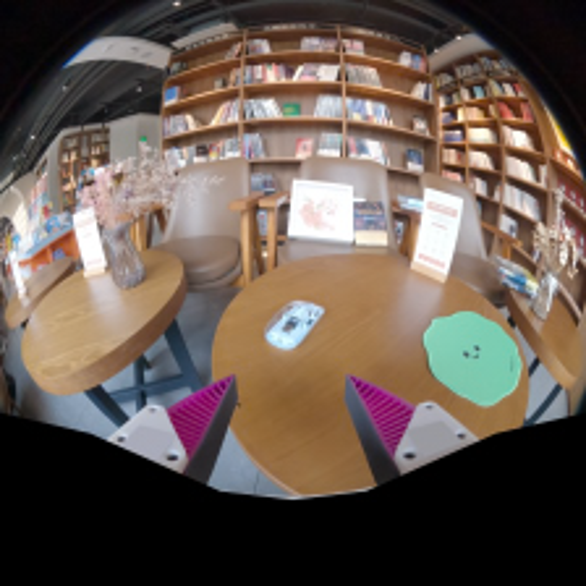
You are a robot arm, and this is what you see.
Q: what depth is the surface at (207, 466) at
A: Roughly 74 mm.
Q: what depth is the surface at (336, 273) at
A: Roughly 514 mm.
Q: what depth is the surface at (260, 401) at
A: Roughly 239 mm.
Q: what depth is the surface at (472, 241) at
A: Roughly 1003 mm.
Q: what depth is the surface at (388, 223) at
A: Roughly 981 mm.
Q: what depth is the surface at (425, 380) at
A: Roughly 253 mm.
